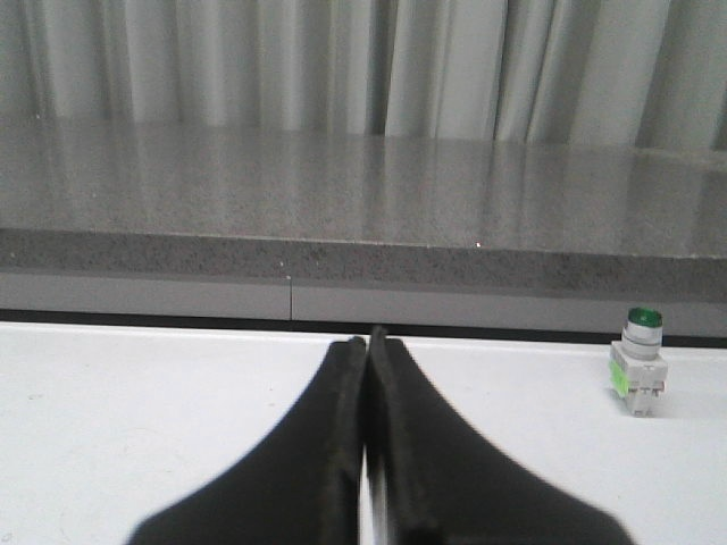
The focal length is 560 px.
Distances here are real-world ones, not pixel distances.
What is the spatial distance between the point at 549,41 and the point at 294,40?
0.475m

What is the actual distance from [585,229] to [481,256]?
0.138m

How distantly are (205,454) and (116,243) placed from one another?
226 mm

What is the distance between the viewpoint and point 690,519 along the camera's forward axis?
346 mm

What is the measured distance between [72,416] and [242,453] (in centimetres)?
13.9

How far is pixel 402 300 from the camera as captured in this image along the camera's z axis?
0.544 metres

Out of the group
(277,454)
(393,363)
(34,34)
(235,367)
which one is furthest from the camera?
(34,34)

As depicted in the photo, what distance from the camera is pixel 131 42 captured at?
104.2cm

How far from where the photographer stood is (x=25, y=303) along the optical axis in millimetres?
540

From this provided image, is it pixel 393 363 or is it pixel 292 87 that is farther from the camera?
pixel 292 87

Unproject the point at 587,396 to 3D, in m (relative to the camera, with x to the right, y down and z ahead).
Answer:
(0.185, 0.124, 0.465)

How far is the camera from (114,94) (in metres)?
1.116

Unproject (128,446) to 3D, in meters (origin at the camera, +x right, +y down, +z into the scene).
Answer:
(-0.162, 0.137, 0.385)

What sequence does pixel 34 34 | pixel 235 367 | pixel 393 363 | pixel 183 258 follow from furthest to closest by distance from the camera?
1. pixel 34 34
2. pixel 183 258
3. pixel 235 367
4. pixel 393 363

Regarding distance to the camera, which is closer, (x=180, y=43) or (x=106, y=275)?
(x=106, y=275)

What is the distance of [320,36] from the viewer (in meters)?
1.081

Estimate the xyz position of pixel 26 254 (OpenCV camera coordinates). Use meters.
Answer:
(-0.309, 0.007, 0.513)

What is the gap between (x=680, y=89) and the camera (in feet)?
3.745

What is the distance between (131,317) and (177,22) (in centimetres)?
72.7

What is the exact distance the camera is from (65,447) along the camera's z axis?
0.381 metres

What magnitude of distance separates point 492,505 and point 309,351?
46.2 cm

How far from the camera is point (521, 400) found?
456mm

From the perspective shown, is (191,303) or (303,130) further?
(303,130)
